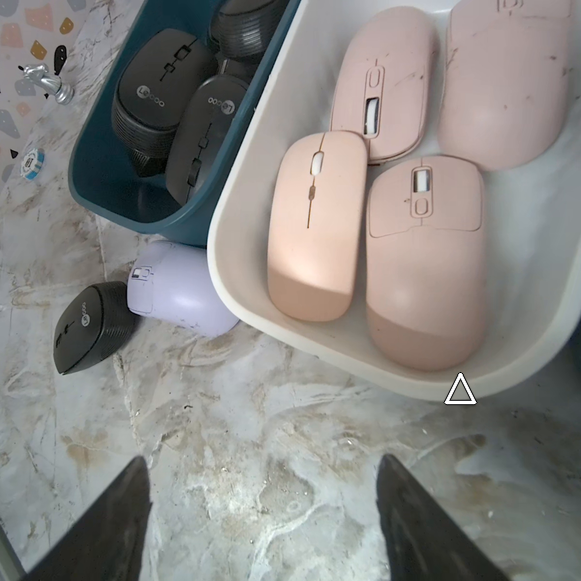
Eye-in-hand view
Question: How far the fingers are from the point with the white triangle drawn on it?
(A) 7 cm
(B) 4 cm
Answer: A

